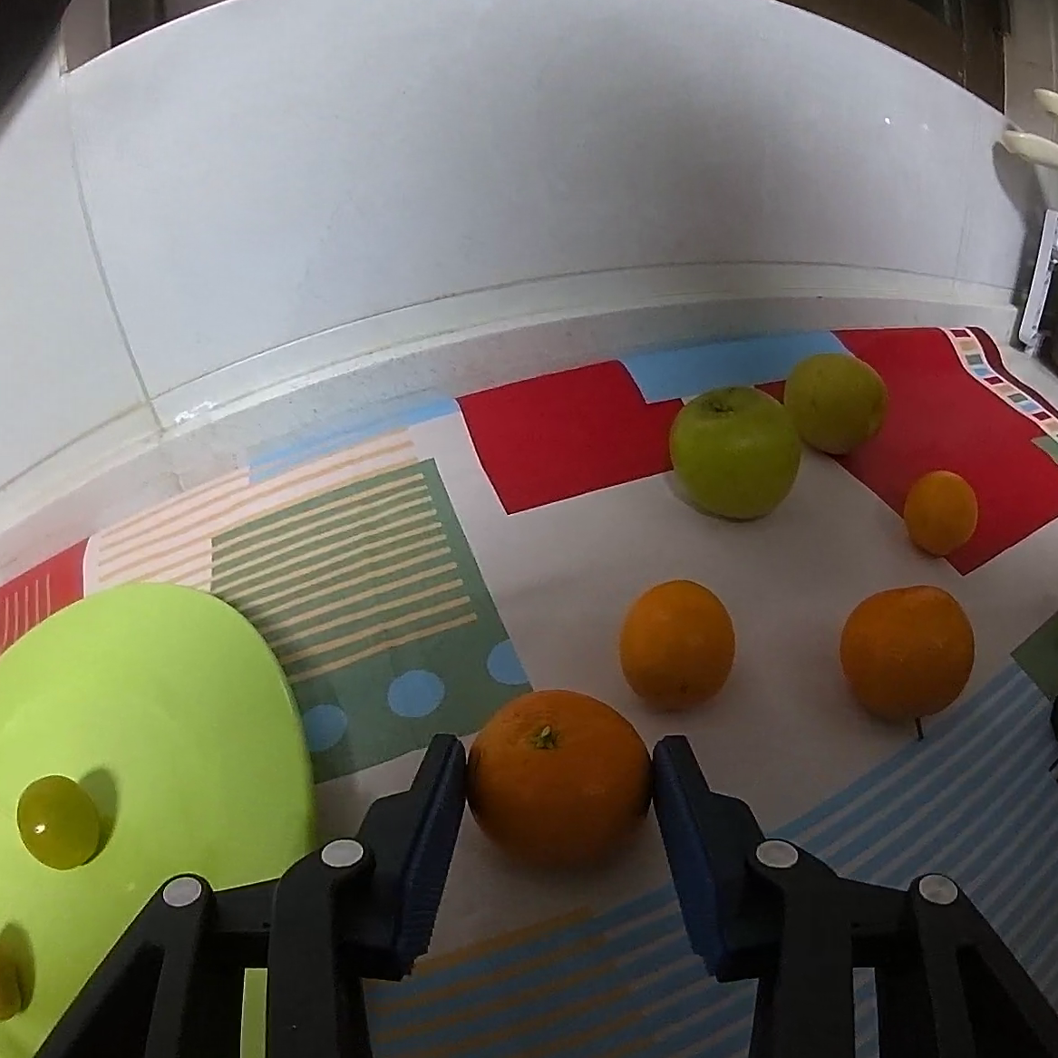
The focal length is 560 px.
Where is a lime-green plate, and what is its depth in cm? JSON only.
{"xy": [149, 694], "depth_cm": 15.0}
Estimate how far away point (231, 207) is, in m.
0.162
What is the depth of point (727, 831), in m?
0.085
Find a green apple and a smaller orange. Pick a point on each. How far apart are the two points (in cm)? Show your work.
Green apple: at (733, 443), depth ~ 17.6 cm
Smaller orange: at (678, 635), depth ~ 13.8 cm
Offset across the image ~ 6.9 cm
Depth offset = 17.6 - 13.8 = 3.8 cm
Straight-line distance = sqrt(offset across the image**2 + depth offset**2) = sqrt(6.9**2 + 3.8**2) = 7.9 cm
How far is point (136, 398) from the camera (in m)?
0.200
